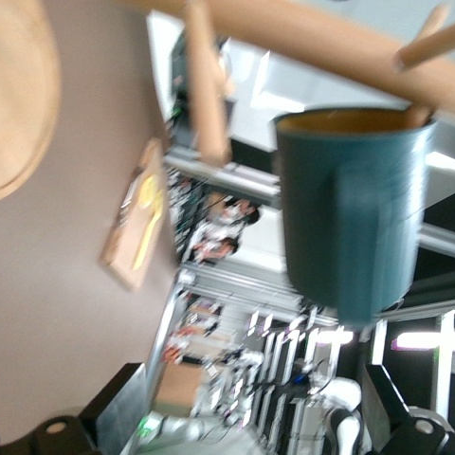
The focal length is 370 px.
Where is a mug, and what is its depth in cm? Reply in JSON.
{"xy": [354, 168], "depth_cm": 15.8}
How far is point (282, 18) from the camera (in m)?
0.150
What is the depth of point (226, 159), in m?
0.123
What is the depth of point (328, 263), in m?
0.179
